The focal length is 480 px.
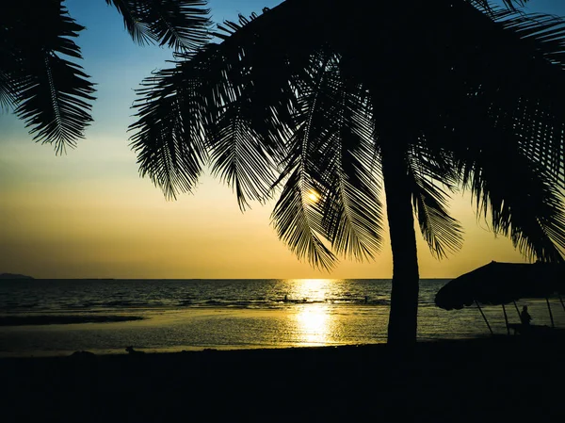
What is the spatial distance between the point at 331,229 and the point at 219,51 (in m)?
3.03

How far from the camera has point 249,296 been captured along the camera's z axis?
7544cm

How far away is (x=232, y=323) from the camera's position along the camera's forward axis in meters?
29.0

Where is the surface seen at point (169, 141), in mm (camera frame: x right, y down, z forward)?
(-1314, -807, 5520)

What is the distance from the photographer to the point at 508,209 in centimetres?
496

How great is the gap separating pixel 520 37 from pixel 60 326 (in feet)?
94.6

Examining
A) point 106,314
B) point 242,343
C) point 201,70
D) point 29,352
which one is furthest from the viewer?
point 106,314

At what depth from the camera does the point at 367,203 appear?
669 centimetres

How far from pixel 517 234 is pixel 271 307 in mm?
43835

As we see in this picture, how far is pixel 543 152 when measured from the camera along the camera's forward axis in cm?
361

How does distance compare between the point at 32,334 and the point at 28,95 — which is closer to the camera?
the point at 28,95

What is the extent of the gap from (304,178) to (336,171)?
0.48m

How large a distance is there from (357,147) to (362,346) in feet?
11.7

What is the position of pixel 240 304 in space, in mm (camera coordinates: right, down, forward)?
(-4598, 10229, 52312)

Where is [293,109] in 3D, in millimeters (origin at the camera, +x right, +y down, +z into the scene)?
(132, -1237, 5797)

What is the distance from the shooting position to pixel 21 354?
1644 centimetres

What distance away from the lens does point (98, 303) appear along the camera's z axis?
177 ft

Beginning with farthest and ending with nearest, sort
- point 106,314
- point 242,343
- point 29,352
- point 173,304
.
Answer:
point 173,304
point 106,314
point 242,343
point 29,352

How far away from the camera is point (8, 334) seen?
2300cm

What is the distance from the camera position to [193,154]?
223 inches

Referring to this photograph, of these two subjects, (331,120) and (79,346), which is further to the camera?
(79,346)

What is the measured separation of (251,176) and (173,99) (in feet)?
4.49
